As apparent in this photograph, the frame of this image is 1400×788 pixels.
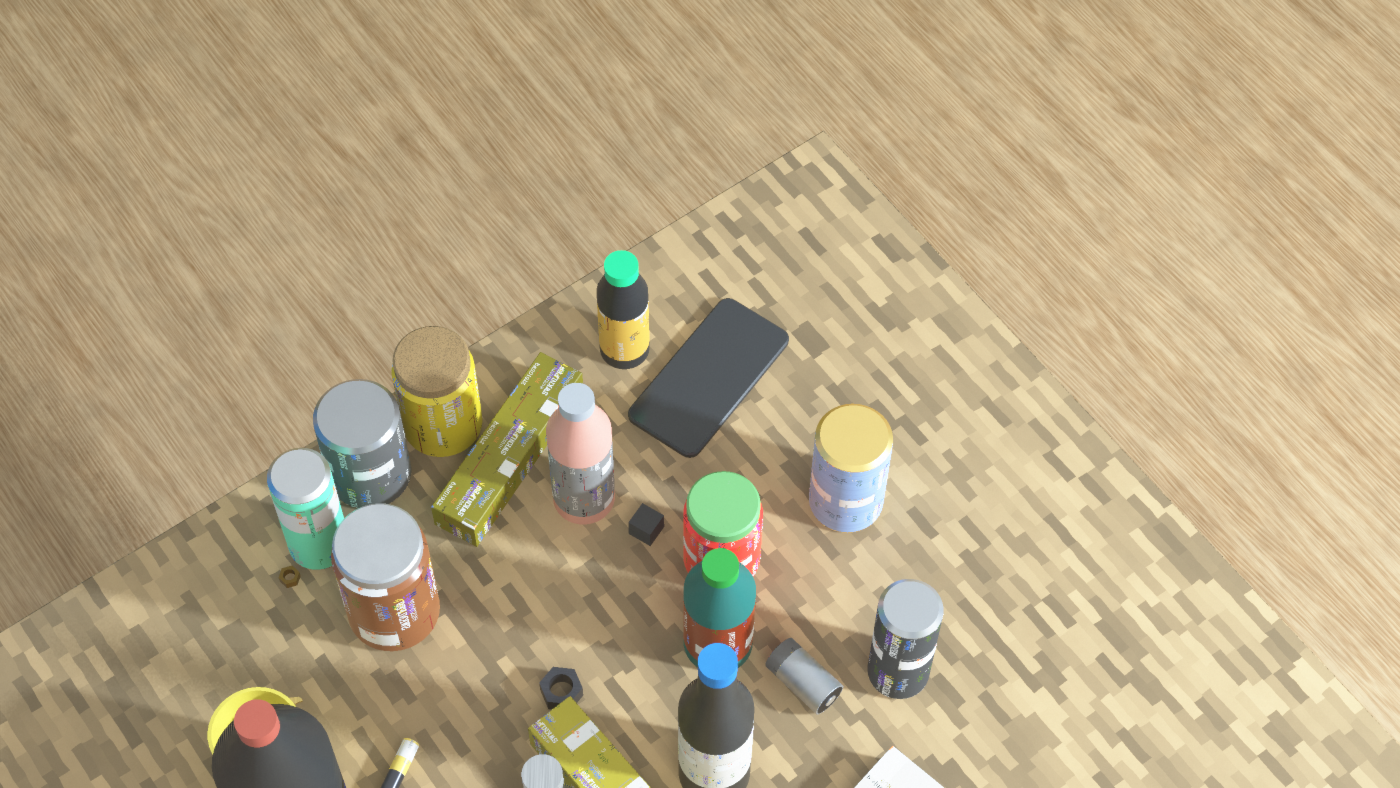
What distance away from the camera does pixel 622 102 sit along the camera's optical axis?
3.467 meters

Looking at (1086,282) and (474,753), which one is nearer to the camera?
(474,753)

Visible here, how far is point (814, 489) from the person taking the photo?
2.069 m

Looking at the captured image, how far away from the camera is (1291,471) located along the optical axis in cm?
317.1

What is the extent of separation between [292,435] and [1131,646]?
1.472m

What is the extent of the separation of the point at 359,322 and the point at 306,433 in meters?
0.184

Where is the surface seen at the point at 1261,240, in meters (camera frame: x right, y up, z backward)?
(0.791, 0.216, -3.354)

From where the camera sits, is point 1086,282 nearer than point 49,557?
No

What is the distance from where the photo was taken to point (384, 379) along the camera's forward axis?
3233 millimetres

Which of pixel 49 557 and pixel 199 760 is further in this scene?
pixel 49 557

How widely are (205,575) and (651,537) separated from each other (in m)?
0.390

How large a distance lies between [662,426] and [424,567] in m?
0.293

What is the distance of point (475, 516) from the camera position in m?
2.067

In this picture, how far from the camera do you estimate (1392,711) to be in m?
3.002

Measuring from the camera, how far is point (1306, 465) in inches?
125.04

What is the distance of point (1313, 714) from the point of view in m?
2.019

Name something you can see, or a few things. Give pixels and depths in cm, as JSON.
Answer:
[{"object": "bottle", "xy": [719, 605], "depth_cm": 193.3}, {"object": "jar", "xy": [385, 577], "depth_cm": 192.7}]

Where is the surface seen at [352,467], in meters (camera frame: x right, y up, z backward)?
(-0.297, -0.063, -2.038)
